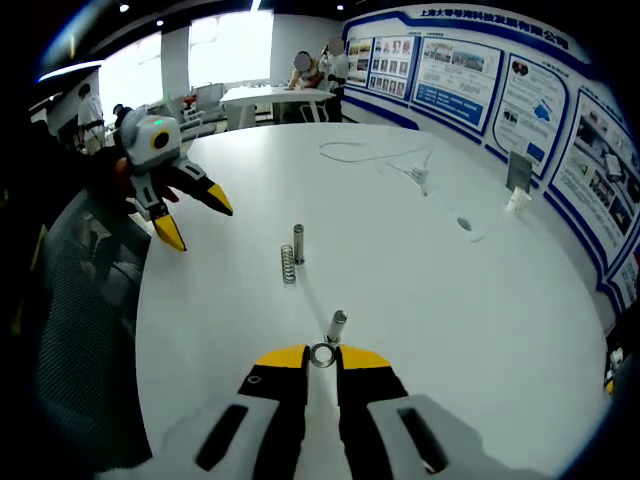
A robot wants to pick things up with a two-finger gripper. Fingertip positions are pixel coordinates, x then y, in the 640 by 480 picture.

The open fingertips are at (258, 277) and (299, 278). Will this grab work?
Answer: No

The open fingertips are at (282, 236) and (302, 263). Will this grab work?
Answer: Yes

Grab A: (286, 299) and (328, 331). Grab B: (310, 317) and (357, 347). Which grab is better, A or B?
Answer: B

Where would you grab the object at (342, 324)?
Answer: [[313, 323], [357, 334]]

